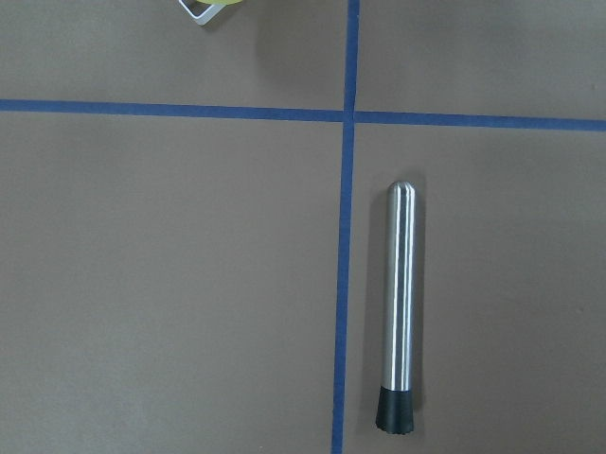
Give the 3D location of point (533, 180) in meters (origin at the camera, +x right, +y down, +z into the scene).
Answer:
(0.196, -0.042, 0.375)

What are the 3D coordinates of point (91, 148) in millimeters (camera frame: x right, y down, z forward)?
(-183, -70, 380)

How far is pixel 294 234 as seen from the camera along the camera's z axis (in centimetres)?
38.1

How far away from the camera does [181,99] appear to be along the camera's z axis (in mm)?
377

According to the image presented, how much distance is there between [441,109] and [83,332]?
0.366 meters

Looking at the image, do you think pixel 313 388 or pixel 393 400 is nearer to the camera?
pixel 393 400

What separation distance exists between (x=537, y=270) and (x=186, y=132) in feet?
1.065

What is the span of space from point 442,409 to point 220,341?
0.670 ft

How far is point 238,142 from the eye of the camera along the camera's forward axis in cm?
37.8

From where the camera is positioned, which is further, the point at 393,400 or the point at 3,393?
the point at 3,393

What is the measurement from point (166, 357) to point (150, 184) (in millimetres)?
152

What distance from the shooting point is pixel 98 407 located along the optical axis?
0.391m

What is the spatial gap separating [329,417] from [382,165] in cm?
22.6

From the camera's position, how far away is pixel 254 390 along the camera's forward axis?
1.273 ft

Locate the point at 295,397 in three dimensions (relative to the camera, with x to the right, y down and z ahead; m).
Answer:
(-0.007, 0.148, 0.388)

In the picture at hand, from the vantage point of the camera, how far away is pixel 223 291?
15.14 inches

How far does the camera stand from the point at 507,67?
0.371m

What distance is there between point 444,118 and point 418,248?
0.369 feet

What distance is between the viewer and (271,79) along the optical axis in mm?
375

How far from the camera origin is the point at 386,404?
0.366m
